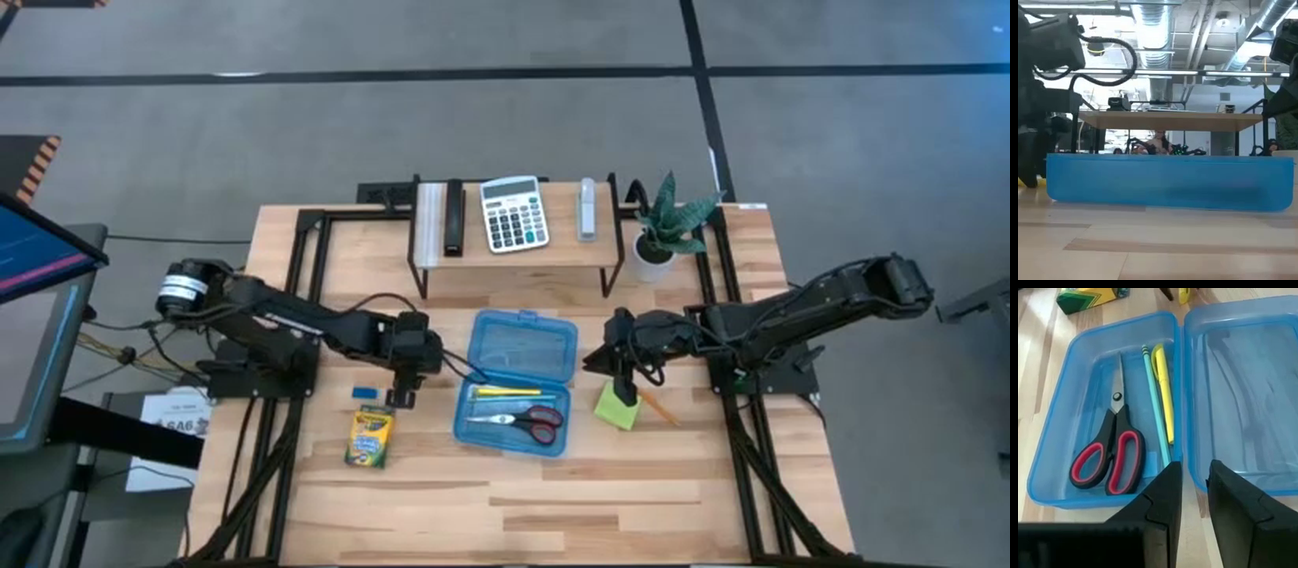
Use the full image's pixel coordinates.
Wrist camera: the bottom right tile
Follow the gripper's pointing line: does it get within 1.8 cm of the teal pencil @ (x=1156, y=405)? Answer: nope
Follow the gripper's pointing line: does it get within 3 cm of the yellow pen @ (x=1164, y=389)? Answer: yep
Give me the range from the camera to the teal pencil @ (x=1156, y=405). Roughly is fine. Answer: 27 cm
How far ahead of the fingertips, along the gripper's axis, is the yellow pen @ (x=1164, y=389)? Roughly is fine. Answer: 17 cm
